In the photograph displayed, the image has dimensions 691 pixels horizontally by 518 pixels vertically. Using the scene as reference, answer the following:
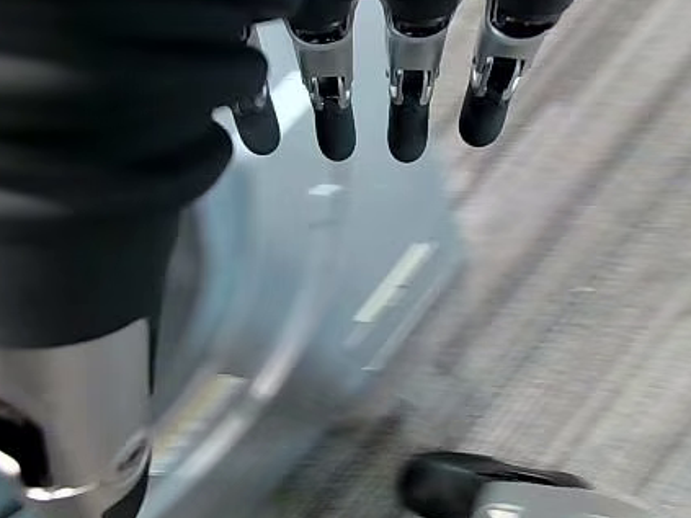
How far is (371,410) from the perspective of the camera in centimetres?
54.1

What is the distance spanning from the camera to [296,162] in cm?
27.3

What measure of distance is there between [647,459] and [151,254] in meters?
0.523

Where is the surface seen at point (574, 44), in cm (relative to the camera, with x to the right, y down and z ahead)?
(27.7, -25.9, 63.3)

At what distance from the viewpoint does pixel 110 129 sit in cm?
5.2

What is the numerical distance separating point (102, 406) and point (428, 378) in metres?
0.494

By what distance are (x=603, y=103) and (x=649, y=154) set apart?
8.1 centimetres

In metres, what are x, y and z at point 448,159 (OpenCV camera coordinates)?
(0.124, -0.119, 0.623)

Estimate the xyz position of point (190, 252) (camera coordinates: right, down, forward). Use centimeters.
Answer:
(-7.7, -0.3, 26.0)

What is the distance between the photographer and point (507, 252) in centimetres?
55.8

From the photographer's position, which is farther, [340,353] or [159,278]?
[340,353]

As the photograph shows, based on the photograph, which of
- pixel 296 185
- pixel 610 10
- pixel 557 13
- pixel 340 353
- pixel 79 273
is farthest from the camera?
pixel 610 10

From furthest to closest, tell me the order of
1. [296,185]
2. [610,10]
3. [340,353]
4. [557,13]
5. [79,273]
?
[610,10] → [340,353] → [296,185] → [557,13] → [79,273]

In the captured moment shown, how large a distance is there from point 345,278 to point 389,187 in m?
0.069

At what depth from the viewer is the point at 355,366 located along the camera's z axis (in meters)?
0.476

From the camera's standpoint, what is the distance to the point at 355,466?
0.528m

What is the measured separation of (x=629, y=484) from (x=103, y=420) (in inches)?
20.14

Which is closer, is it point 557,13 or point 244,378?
point 557,13

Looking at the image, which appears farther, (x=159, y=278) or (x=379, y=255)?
(x=379, y=255)

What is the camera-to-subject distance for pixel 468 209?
0.591 metres

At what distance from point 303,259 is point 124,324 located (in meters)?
0.247

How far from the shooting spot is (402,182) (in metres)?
0.355

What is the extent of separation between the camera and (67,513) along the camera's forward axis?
0.073m
